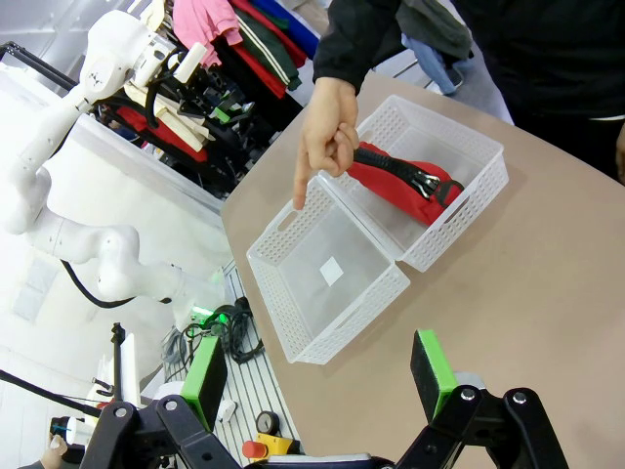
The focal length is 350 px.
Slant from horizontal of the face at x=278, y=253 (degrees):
78
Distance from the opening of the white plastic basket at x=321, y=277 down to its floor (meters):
0.07
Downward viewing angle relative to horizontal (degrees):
38
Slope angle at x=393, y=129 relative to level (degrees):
82
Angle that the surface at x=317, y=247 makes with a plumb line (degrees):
89
